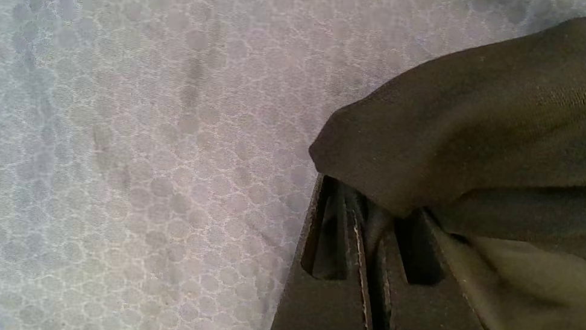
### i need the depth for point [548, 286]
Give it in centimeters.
12 centimeters

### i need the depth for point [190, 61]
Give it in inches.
5 inches

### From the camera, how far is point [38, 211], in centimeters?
14 centimeters

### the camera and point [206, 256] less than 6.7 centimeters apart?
No

